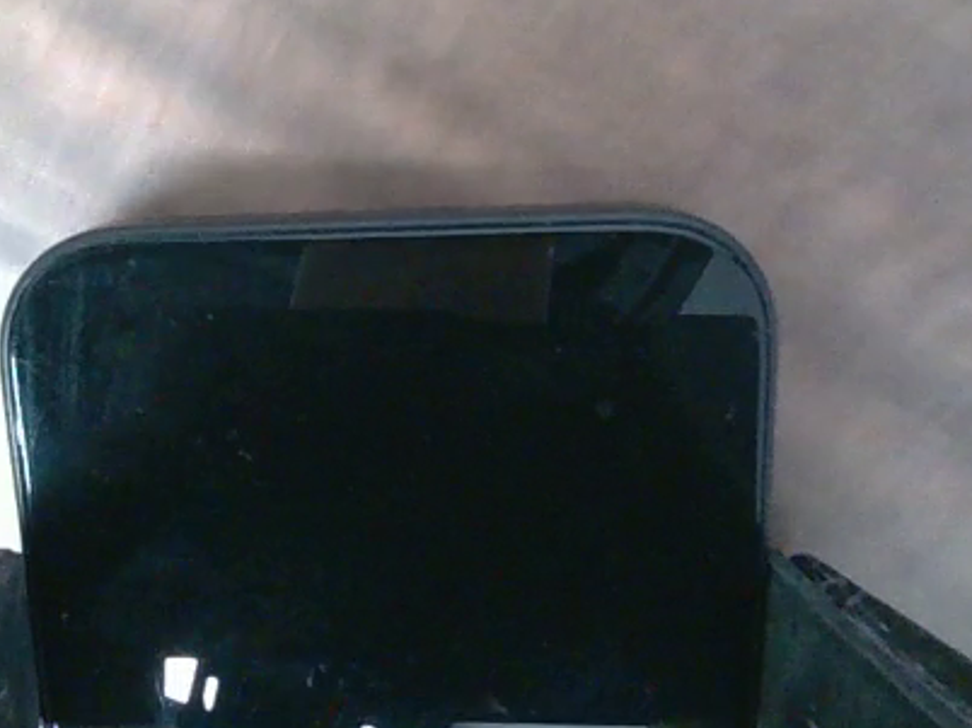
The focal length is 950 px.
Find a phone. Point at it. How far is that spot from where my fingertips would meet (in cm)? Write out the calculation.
Where the fingertips would meet: at (397, 611), depth: about 9.5 cm
Phone: at (395, 555), depth: about 8.8 cm
Ahead = object depth - fingertip depth = 8.8 - 9.5 = -0.7 cm
Right of the fingertips: about 0.0 cm
Down from the fingertips: about -0.8 cm
Total distance = sqrt(ahead^2 + right^2 + down^2) = sqrt((-0.7)^2 + 0.0^2 + (-0.8)^2) = 1.1 cm
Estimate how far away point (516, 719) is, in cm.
8.9
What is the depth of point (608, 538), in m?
0.086
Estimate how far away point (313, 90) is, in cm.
9.2
